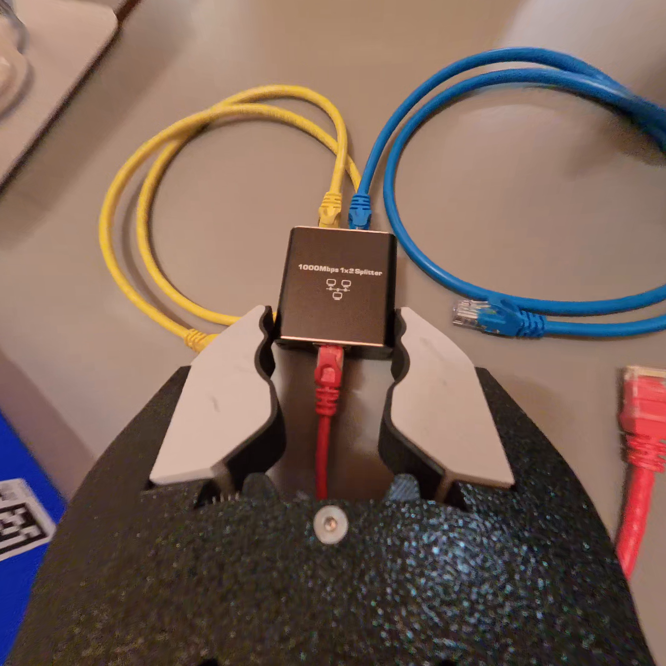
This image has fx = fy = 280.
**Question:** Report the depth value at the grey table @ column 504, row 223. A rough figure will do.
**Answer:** about 6 inches

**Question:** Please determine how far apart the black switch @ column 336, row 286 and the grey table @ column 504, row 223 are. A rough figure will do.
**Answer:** about 4 inches

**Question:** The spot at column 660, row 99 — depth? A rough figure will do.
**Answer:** about 6 inches

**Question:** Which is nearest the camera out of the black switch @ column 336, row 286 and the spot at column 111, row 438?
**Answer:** the black switch @ column 336, row 286

